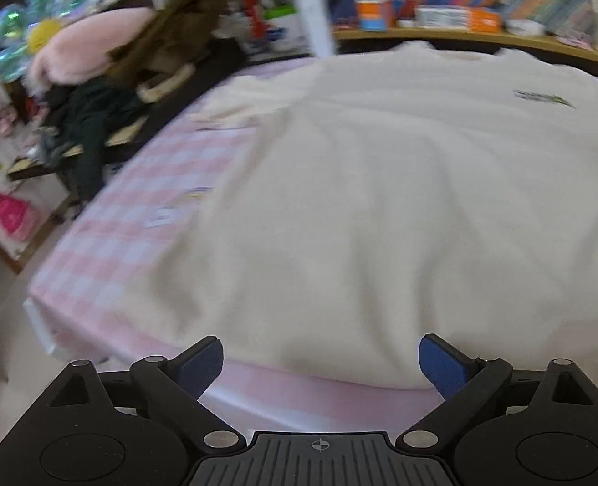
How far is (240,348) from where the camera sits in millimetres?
204

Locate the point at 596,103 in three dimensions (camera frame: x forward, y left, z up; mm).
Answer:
(304, -406, 202)

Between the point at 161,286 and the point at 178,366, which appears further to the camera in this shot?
the point at 161,286

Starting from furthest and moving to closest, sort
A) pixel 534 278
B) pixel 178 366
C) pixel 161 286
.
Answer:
pixel 161 286 → pixel 534 278 → pixel 178 366

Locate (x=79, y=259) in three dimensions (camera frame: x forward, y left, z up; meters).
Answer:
(0.332, 0.252, -0.016)

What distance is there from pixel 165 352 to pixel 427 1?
67.7 centimetres

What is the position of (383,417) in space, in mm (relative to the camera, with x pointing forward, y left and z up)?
(153, -42, -89)

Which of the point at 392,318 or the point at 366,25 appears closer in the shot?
the point at 392,318

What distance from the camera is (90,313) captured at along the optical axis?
266 millimetres

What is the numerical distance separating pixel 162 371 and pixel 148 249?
234 mm

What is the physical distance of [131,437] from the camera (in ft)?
0.181

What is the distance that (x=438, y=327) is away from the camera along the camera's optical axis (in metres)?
0.180

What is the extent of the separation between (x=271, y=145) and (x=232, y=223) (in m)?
0.124

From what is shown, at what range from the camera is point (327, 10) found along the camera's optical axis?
1.885 ft

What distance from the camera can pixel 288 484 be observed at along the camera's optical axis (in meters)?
0.046

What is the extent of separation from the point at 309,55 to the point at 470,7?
334 mm

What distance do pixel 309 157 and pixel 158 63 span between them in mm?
405

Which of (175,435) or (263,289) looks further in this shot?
(263,289)

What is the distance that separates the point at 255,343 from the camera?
0.669 feet

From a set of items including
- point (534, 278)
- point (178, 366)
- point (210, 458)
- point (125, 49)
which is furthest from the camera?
point (125, 49)

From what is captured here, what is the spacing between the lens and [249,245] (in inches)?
10.47

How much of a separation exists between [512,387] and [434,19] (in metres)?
0.608

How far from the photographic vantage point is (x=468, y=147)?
28.8 centimetres
